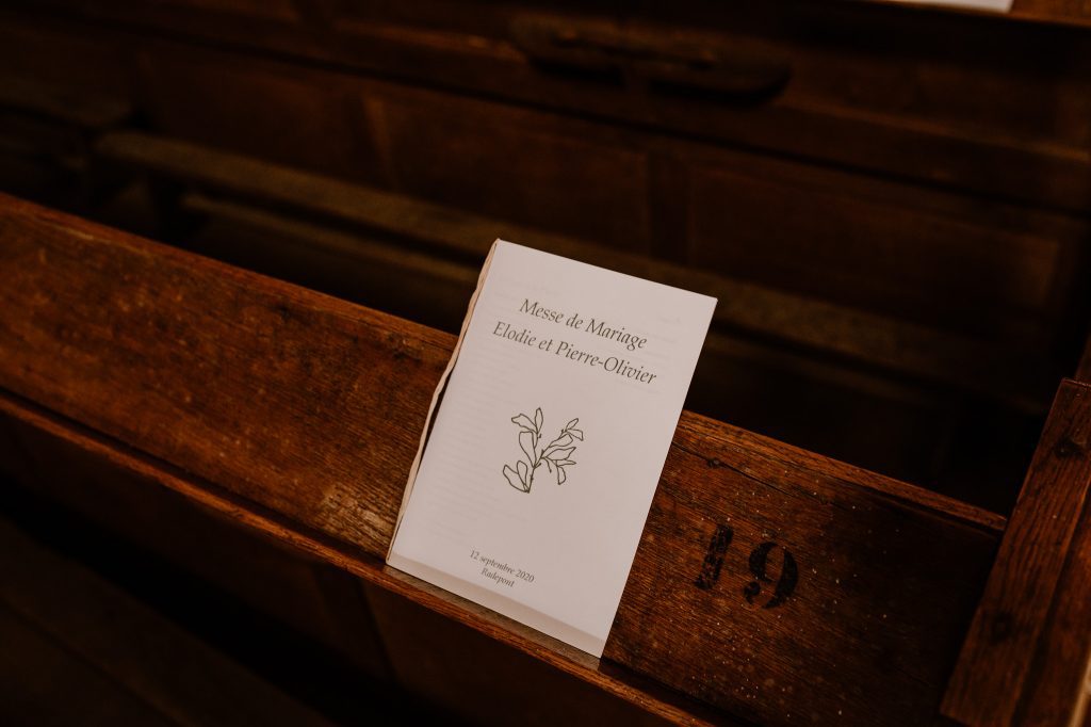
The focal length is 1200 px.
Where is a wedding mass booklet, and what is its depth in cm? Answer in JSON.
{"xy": [550, 440], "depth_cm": 68.0}
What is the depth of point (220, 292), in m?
0.794
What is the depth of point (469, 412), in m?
0.700
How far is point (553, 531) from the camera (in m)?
0.677
